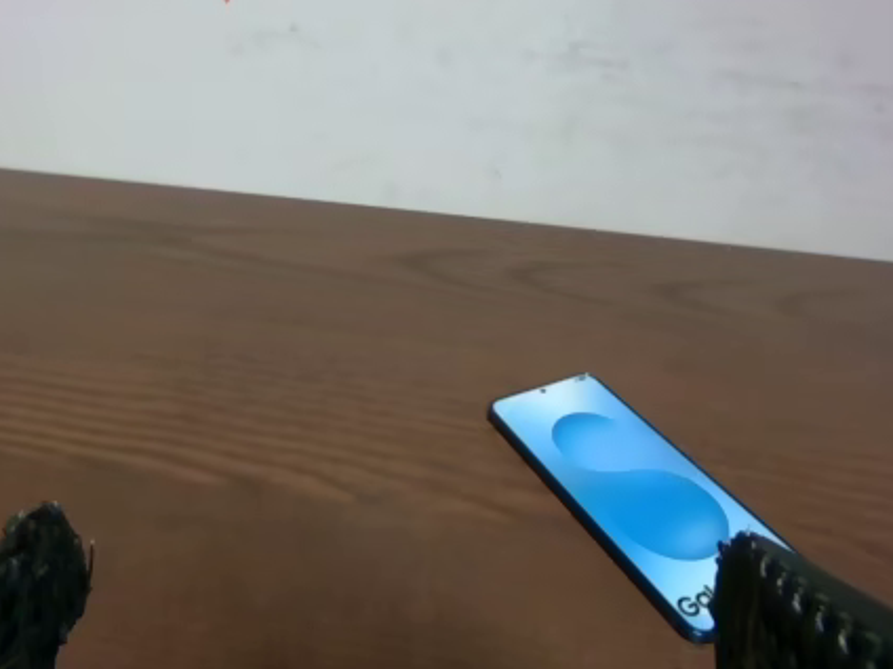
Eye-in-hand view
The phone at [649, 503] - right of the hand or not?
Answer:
yes
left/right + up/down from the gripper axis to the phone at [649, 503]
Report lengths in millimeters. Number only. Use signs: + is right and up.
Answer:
[119, -145]
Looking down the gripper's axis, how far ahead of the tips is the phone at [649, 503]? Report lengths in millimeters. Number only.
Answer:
182
